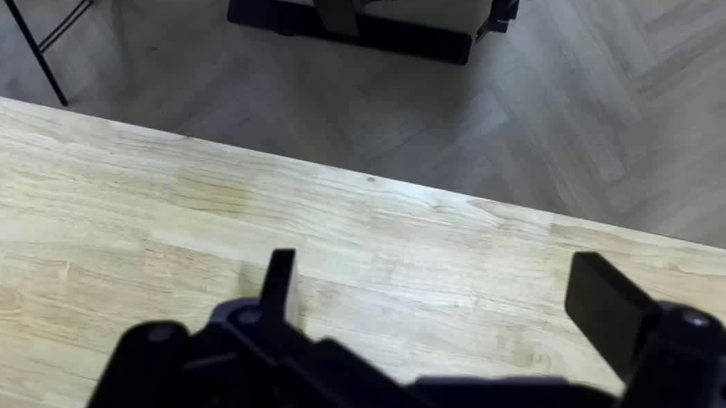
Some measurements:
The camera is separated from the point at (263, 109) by 142 cm.
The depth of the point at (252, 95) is 142 cm.
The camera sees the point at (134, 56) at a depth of 144 cm.
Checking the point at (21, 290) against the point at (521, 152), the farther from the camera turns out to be the point at (521, 152).
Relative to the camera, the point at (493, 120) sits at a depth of 137 cm.
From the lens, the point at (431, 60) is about 137 cm away.
